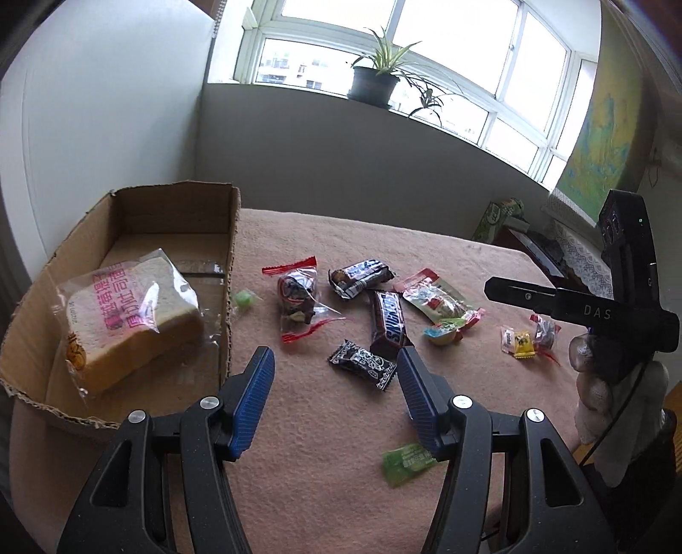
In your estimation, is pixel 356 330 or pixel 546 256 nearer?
pixel 356 330

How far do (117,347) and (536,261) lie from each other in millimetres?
1083

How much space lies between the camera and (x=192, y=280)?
0.220m

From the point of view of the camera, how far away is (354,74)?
61.4 cm

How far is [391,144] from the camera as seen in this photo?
733 millimetres

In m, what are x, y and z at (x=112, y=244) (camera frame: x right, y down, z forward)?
(-0.259, -0.044, 0.219)

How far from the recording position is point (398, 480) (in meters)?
0.132

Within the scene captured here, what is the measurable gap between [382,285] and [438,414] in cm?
22.5

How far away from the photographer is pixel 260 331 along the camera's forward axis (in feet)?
0.667

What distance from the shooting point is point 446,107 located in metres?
1.314

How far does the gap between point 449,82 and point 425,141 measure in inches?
39.28

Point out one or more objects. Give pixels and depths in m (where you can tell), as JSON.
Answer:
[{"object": "small black wrapper", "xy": [362, 362], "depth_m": 0.193}, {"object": "open cardboard box", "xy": [228, 237]}, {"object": "clear red-ended bag", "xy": [296, 298]}, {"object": "green wrapper", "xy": [407, 462], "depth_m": 0.141}, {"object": "red-and-white pouch", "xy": [430, 294], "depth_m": 0.288}]

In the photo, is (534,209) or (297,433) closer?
(297,433)

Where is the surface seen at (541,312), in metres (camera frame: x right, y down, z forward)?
(0.141, 0.020, 0.139)

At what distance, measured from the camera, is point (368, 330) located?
0.236m

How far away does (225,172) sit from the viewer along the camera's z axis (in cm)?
69.6

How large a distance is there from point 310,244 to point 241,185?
1.819 feet

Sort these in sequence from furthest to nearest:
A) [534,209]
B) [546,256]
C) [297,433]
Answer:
[534,209], [546,256], [297,433]
